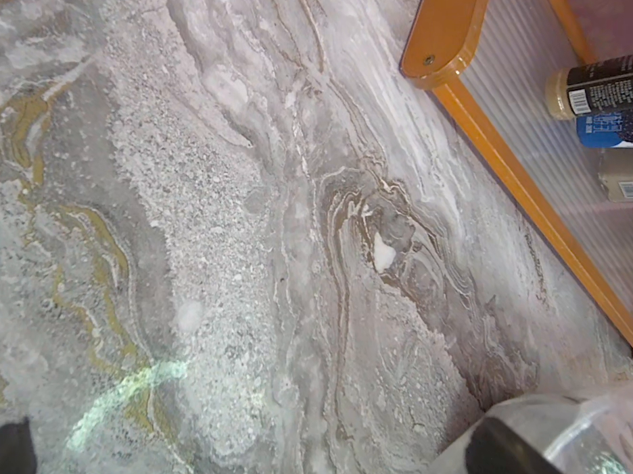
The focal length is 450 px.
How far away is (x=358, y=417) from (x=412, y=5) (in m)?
0.232

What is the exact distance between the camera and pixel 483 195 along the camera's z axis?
35.0cm

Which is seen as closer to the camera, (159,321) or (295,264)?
(159,321)

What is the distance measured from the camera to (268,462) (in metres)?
0.214

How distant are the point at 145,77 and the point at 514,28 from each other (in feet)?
1.040

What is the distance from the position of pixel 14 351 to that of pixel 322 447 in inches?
6.02

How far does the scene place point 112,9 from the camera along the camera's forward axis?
15.4 centimetres

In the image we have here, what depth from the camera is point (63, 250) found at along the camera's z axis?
0.483 feet

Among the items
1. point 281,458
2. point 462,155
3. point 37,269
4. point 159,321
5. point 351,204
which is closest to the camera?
point 37,269

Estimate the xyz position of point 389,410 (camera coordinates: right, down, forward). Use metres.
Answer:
(0.038, 0.089, 0.275)

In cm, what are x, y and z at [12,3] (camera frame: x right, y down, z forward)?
(-10.0, -7.2, 13.1)

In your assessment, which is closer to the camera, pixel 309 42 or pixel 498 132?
pixel 309 42

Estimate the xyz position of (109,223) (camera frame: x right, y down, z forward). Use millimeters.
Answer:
(-76, -5, 158)

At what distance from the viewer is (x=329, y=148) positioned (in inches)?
9.34

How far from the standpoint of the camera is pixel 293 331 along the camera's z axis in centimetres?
22.3

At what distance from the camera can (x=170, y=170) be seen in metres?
0.174

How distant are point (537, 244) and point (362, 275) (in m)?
0.221

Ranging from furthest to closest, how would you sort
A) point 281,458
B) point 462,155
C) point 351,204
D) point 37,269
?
point 462,155 → point 351,204 → point 281,458 → point 37,269

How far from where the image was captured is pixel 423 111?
0.297 meters

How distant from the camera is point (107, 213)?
0.157 m

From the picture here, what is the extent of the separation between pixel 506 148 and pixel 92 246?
0.272 m

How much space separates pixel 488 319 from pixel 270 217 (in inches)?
8.33

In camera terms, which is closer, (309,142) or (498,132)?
(309,142)
